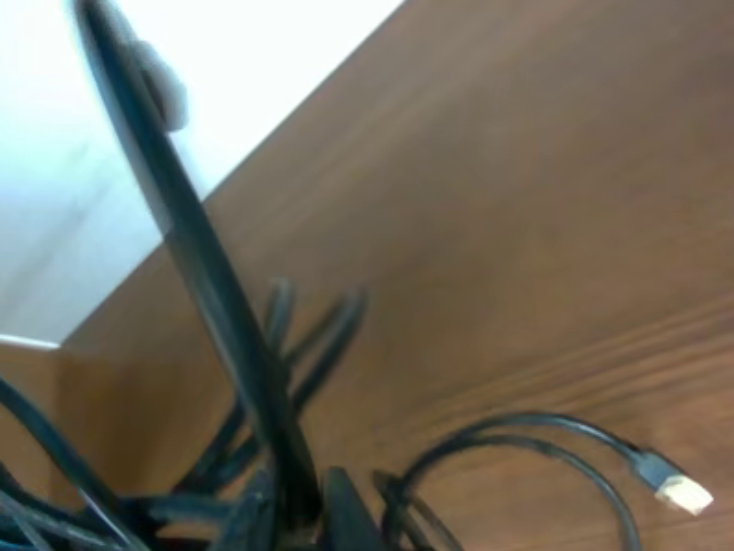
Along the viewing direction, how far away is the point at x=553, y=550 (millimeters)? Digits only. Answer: 369
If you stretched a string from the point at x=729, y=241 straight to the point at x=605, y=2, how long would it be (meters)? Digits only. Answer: 0.199
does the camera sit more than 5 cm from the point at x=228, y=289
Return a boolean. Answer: true
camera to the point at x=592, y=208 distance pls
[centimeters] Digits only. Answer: 40.8
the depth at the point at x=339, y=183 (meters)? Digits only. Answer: 0.599
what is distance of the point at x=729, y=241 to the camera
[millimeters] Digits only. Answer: 348
